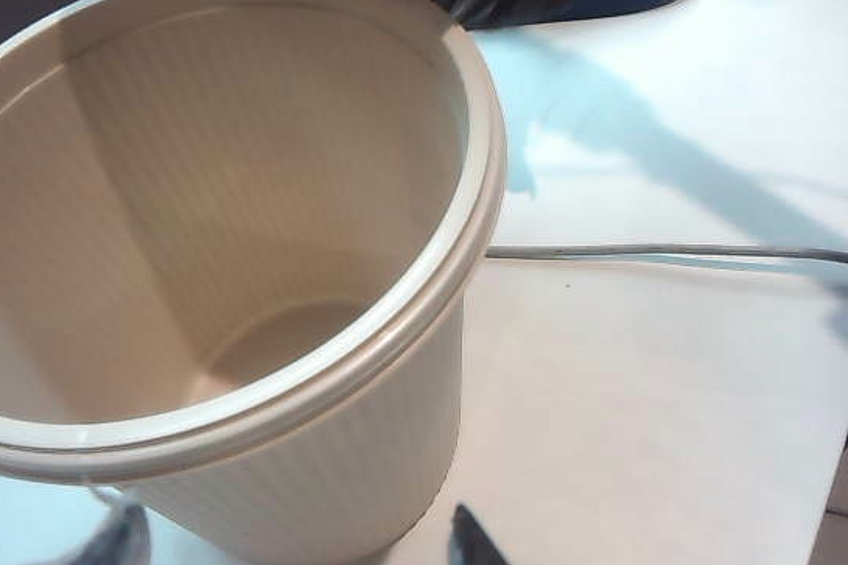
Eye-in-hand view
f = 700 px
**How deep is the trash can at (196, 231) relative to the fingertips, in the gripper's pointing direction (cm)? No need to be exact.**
32cm

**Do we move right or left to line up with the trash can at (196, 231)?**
left

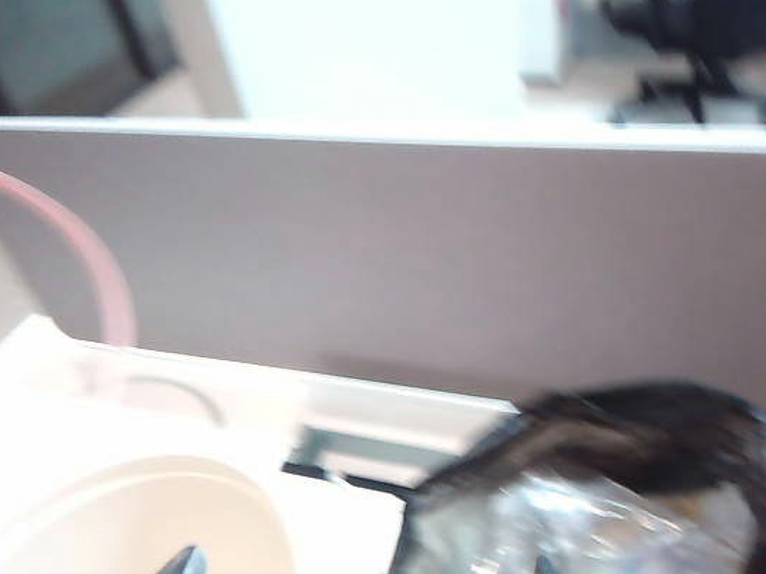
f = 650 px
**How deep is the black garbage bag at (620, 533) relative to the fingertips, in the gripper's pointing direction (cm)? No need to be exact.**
17cm

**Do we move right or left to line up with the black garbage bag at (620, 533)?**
right

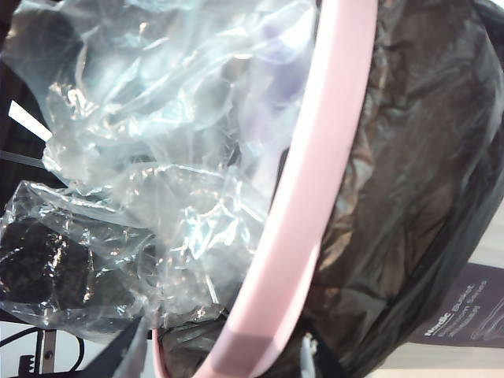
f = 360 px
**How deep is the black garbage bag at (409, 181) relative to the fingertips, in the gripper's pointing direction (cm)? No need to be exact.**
2cm

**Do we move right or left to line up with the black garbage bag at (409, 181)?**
right

